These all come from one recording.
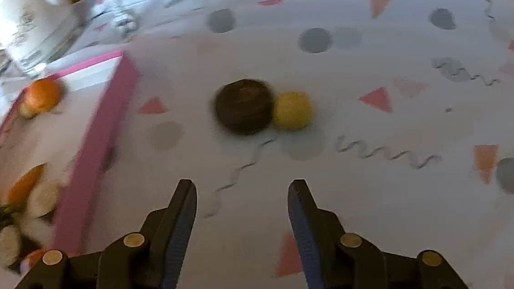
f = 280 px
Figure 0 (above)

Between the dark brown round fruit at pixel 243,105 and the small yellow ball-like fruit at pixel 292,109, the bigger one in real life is the dark brown round fruit.
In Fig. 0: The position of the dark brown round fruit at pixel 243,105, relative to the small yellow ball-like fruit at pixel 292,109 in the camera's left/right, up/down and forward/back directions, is 31 millimeters to the left, 3 millimeters up and 7 millimeters forward.
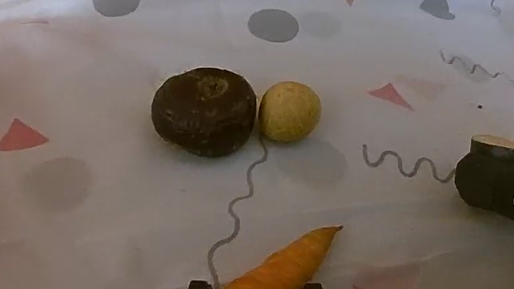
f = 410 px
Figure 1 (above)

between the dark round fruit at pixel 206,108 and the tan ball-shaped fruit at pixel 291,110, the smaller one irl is the tan ball-shaped fruit.
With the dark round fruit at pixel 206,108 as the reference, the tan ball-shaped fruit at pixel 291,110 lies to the right in the picture.
